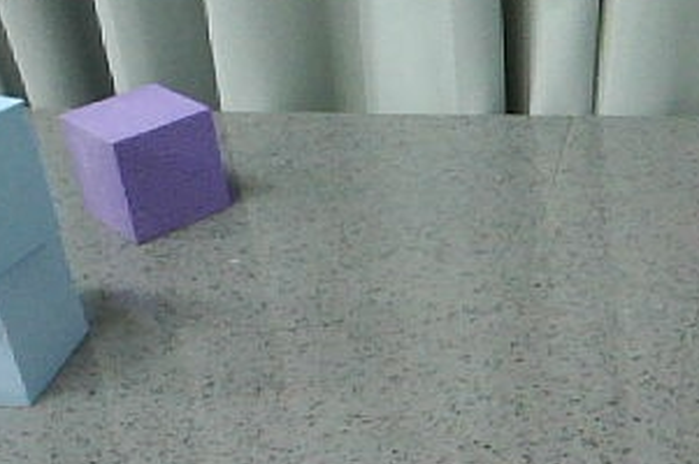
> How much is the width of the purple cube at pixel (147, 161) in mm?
83 millimeters.
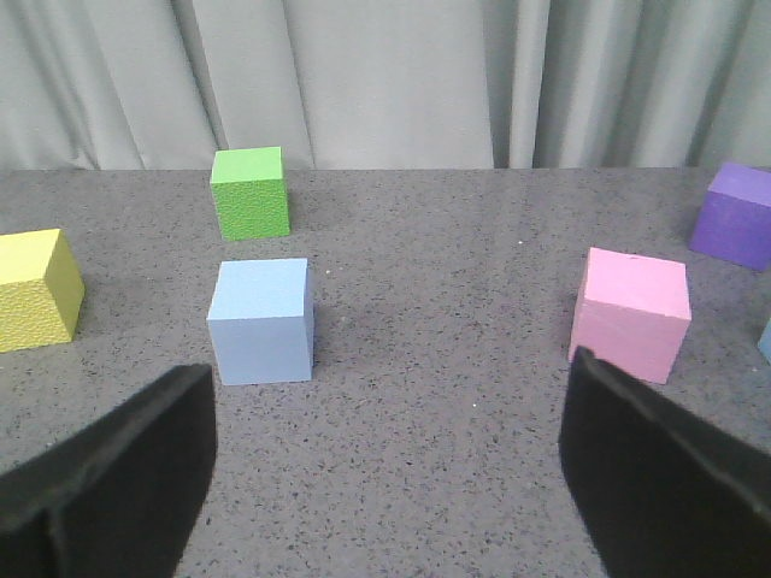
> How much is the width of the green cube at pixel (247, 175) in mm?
60 millimeters.
